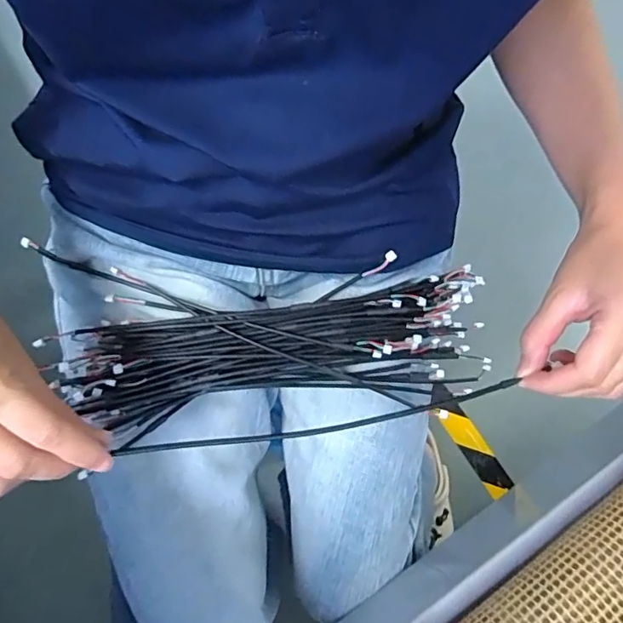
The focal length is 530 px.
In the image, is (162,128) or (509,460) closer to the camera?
(162,128)

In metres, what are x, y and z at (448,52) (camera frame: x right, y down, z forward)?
(0.076, -0.143, 0.292)

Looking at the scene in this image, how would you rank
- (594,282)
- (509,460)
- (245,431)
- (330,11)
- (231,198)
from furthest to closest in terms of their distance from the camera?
(509,460) → (245,431) → (231,198) → (594,282) → (330,11)

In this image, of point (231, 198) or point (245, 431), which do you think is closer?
point (231, 198)

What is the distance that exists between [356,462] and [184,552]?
0.483 ft

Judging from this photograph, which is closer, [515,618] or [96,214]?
[515,618]

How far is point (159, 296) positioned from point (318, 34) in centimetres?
21.0

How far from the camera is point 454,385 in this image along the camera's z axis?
439mm

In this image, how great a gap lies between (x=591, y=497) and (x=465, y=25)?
31.6 centimetres

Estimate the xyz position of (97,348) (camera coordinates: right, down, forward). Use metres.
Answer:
(-0.156, 0.027, 0.385)

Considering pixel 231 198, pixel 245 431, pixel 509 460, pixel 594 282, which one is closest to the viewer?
pixel 594 282

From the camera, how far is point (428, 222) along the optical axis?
0.399 meters

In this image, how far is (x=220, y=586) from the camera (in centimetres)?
40.6

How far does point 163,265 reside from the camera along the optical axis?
386 millimetres

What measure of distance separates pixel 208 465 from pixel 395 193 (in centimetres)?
24.5

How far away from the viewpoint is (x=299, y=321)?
0.398 metres

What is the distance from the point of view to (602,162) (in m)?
0.317

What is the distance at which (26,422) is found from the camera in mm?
236

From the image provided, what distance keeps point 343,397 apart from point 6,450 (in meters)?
0.252

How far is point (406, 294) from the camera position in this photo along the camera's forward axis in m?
0.408

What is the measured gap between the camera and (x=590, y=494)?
1.211 feet

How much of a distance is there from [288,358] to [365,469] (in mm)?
116

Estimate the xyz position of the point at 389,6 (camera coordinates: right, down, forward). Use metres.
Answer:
(0.039, -0.153, 0.266)
